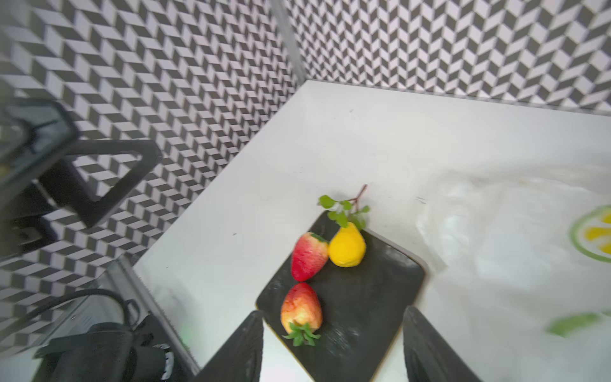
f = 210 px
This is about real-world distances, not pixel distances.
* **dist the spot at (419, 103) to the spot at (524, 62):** 17.9cm.
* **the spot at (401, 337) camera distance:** 27.5cm.
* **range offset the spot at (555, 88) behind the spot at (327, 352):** 11.0cm.
